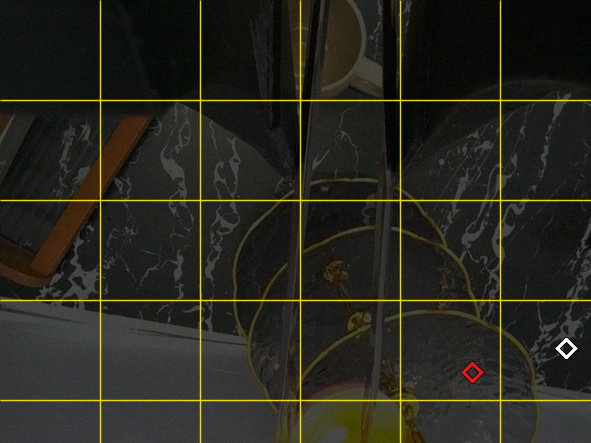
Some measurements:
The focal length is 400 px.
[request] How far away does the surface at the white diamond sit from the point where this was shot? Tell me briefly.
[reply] 0.522 meters from the camera.
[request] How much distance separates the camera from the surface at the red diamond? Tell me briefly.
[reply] Roughly 0.231 meters from the viewpoint.
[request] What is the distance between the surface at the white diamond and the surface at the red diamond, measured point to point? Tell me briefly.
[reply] The distance is about 0.405 meters.
